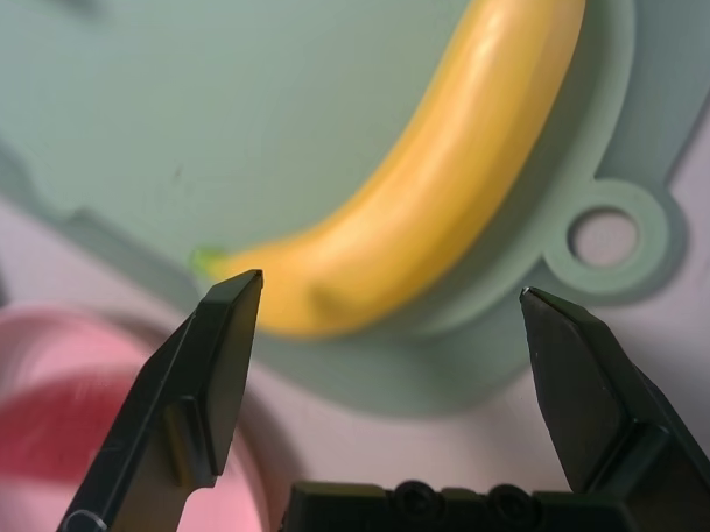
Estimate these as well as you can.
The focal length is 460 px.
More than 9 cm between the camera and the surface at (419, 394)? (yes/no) yes
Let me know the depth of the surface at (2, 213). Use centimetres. 25.2 cm
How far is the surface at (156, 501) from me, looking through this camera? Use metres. 0.074 m
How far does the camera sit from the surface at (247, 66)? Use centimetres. 17.6 cm
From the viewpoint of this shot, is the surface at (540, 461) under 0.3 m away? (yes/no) yes
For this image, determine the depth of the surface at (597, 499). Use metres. 0.062 m
